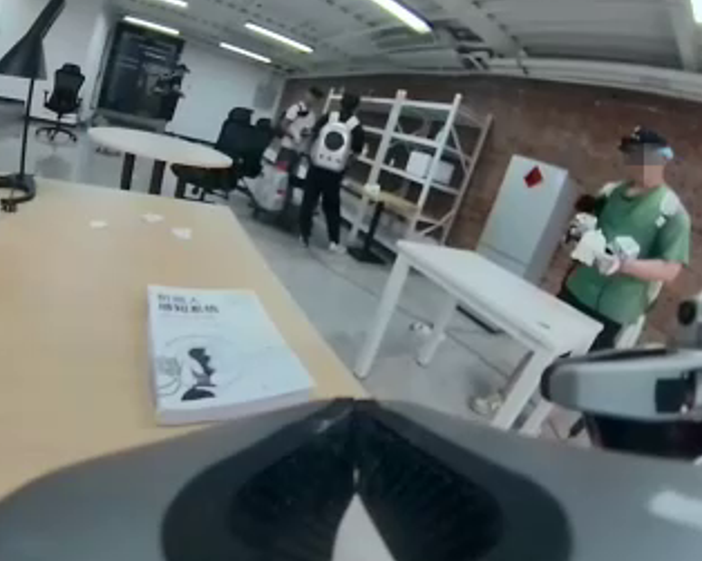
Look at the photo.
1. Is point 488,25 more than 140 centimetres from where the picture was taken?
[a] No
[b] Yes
b
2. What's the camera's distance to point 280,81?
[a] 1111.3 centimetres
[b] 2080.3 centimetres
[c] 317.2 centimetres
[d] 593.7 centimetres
d
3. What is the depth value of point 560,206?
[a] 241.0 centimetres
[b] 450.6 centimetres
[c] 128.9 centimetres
a
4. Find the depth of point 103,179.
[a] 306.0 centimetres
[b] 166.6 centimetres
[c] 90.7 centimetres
a
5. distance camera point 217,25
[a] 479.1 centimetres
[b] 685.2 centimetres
a
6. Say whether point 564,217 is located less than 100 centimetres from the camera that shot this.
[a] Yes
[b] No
b
